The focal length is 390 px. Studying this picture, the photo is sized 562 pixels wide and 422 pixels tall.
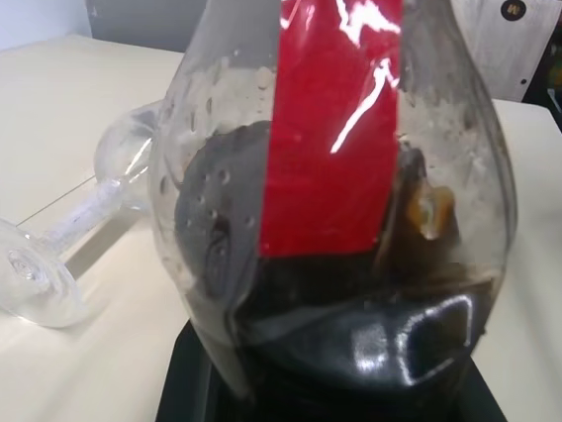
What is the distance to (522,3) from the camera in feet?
2.935

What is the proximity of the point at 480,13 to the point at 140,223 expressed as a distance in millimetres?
994

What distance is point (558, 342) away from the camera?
20.8 centimetres

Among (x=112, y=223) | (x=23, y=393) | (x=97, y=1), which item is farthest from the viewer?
(x=97, y=1)

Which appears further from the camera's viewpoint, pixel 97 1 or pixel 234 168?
pixel 97 1

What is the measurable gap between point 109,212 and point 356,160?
0.673ft

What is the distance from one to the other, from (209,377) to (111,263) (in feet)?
0.655

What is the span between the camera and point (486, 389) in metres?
0.067

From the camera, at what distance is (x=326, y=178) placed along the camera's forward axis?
6.6 cm

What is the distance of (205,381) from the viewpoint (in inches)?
2.40

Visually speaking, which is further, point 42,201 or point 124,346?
point 42,201

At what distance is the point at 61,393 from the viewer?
6.69 inches

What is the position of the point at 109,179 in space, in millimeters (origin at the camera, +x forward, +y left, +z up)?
(246, 110, 20)

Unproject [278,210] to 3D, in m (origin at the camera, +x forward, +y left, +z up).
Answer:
(0.068, 0.000, 0.000)

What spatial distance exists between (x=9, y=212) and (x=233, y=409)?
287mm

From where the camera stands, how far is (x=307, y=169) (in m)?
0.066

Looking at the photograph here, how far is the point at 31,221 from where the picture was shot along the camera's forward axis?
268mm

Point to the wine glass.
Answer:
(46, 251)
